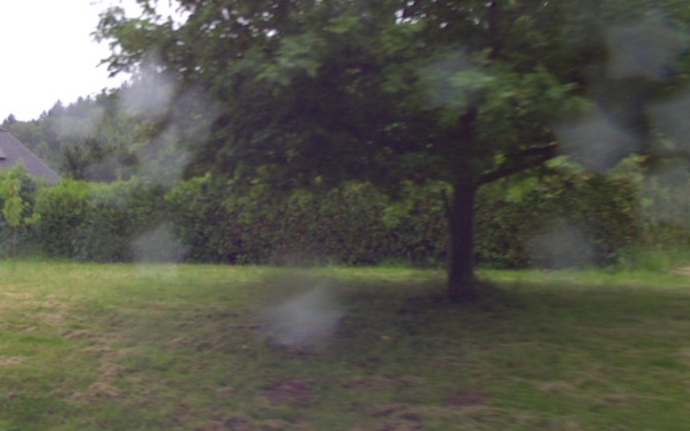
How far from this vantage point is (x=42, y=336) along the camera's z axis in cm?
867

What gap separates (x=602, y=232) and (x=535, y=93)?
24.5 feet

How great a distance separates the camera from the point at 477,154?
7.80 metres

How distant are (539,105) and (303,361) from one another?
2.65 metres

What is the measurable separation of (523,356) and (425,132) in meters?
2.32

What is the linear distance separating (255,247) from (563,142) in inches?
353

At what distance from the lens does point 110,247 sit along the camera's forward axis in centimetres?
1818

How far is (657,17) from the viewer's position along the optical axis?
679cm

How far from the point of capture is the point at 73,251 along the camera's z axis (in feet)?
62.4

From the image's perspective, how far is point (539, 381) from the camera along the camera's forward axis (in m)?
6.32

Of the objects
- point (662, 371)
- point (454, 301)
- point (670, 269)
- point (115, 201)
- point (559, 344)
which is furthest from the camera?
point (115, 201)

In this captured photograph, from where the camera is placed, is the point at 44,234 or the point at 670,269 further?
the point at 44,234

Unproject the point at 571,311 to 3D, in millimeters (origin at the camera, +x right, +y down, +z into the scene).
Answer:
(1818, 776, 7770)

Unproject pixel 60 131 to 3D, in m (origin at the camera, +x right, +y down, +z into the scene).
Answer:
(-17.41, -5.10, 51.25)

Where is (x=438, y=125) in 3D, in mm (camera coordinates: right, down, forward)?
(776, -759, 7968)

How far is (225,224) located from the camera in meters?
16.5

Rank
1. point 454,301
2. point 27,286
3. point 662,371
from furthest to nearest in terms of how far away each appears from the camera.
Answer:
point 27,286 > point 454,301 > point 662,371

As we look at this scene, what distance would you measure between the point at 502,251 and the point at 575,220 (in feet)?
3.77

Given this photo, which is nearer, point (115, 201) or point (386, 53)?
point (386, 53)

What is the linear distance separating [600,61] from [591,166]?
1.23 metres

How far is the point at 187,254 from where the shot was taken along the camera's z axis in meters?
16.9

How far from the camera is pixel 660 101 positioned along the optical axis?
787 centimetres

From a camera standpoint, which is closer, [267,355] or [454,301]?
[267,355]
